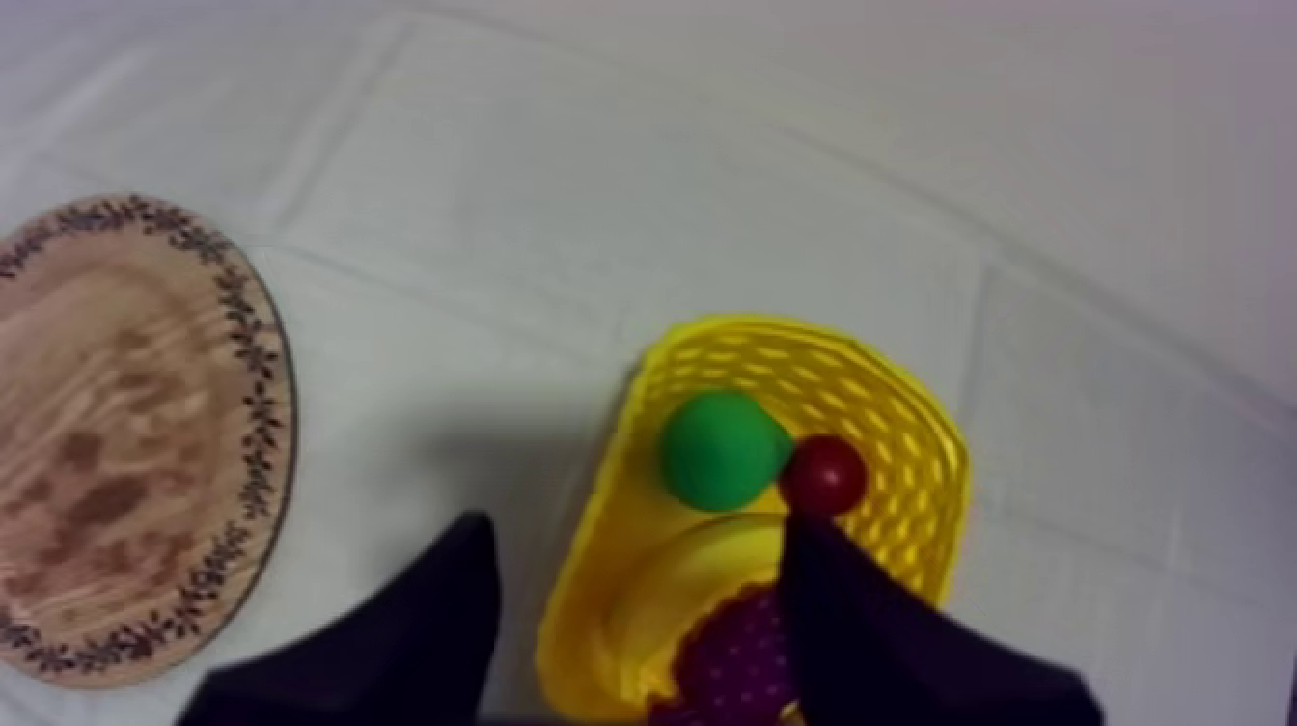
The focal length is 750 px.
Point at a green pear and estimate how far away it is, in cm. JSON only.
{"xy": [722, 448], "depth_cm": 37.0}
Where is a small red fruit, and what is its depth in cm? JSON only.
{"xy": [827, 474], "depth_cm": 39.4}
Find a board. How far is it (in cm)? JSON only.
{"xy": [116, 437], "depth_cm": 34.9}
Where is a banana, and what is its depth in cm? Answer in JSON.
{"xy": [672, 578], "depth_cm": 39.1}
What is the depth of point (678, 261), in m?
0.45
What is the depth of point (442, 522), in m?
0.38
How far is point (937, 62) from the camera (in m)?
0.41
